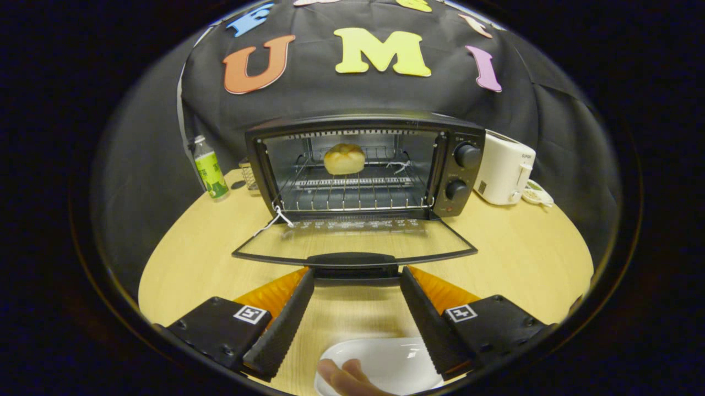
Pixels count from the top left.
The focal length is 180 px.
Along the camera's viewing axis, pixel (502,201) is 30.5 cm out.
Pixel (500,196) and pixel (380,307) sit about 35.0 cm from each other.
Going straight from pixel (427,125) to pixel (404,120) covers 3.0 cm.
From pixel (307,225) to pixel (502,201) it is 41.3 cm.
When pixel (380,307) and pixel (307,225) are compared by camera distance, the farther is pixel (307,225).
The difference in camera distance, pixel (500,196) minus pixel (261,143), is 9.9 cm.
